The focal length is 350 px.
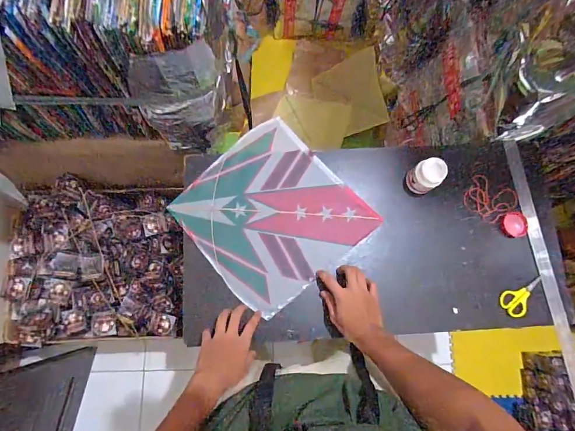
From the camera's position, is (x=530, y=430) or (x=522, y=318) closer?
(x=522, y=318)

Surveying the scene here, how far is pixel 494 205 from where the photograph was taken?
0.75 meters

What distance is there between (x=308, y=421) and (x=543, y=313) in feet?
1.90

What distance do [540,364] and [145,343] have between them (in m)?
1.48

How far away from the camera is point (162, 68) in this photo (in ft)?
1.73

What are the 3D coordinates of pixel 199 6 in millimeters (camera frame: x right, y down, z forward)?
(-124, -294, 487)

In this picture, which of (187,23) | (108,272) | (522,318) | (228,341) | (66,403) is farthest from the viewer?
(66,403)

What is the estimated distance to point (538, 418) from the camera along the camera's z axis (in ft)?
4.12

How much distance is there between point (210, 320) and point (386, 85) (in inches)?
42.71

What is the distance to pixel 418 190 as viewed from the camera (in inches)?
29.15

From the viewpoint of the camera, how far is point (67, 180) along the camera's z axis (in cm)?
97.4

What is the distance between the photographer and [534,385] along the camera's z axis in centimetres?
127.2

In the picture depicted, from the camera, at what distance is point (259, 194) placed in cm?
74.4

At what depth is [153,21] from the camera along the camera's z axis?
0.46m

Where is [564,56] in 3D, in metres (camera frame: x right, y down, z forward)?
(0.488, -0.281, 0.609)

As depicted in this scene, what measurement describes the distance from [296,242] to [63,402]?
1.12 m

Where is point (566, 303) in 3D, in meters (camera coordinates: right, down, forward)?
(0.590, 0.185, 0.731)

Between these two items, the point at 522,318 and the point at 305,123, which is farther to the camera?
the point at 305,123

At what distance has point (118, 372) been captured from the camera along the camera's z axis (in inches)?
51.87

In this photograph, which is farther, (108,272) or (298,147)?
(108,272)

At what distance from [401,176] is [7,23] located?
0.71 m

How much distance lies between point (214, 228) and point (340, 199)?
0.895 feet

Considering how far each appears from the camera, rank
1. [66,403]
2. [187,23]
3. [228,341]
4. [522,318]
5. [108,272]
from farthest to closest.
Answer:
[66,403] > [108,272] > [522,318] > [228,341] > [187,23]
